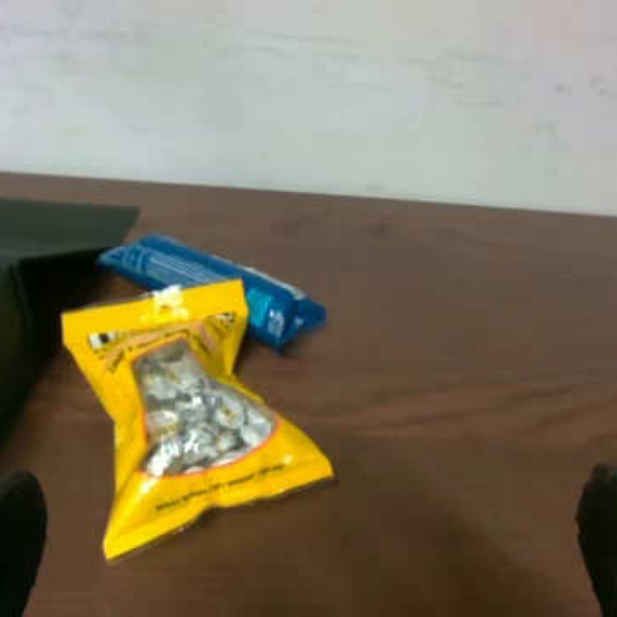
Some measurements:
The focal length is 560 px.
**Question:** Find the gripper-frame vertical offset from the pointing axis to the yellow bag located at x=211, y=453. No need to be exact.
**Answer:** 11 cm down

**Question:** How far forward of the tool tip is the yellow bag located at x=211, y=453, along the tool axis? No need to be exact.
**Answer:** 14 cm

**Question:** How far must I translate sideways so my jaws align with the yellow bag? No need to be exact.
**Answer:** 5 cm left

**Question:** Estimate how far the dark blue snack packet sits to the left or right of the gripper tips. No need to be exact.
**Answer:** 11 cm left

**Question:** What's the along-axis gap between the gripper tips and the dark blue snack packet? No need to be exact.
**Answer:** 31 cm

